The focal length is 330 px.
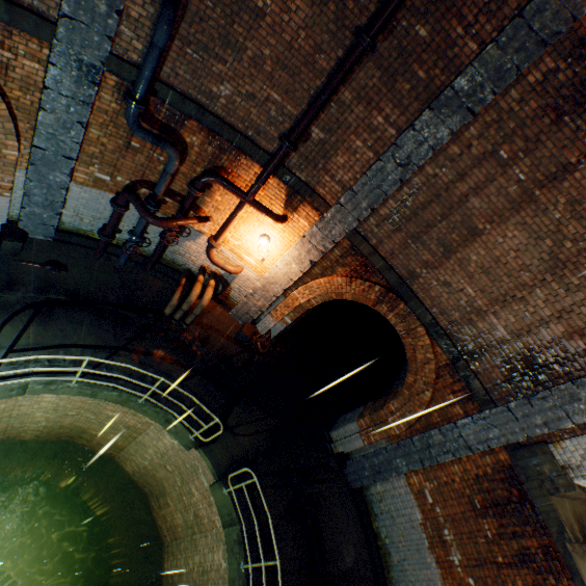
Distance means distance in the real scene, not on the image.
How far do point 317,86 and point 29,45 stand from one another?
14.8 ft

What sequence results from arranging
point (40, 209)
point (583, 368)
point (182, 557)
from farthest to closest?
point (182, 557) > point (40, 209) > point (583, 368)

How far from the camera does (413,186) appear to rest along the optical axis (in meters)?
6.85

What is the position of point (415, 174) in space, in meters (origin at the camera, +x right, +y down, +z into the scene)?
(2.42, -2.37, 6.72)

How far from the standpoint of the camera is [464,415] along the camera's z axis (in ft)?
24.2

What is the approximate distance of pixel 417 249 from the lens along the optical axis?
24.1ft

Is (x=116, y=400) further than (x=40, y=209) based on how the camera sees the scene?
Yes

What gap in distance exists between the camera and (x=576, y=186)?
5830 mm

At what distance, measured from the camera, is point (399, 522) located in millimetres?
8098

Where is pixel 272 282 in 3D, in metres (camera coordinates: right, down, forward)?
(-0.55, -0.29, 8.83)

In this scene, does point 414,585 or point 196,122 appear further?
point 414,585

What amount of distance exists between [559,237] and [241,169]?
621 centimetres

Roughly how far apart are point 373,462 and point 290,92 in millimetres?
8701

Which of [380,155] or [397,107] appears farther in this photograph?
[380,155]

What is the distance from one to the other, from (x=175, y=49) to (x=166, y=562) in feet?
42.8

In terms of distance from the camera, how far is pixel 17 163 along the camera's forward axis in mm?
6106

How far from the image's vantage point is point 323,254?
8.01 metres

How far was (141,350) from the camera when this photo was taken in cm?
801

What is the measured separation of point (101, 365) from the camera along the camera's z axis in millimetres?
7220

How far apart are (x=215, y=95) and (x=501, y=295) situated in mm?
6734

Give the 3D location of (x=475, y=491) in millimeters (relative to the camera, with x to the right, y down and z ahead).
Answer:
(3815, 4169, 7057)

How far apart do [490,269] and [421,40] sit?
430 centimetres

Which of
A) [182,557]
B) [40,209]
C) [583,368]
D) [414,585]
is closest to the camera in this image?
[583,368]
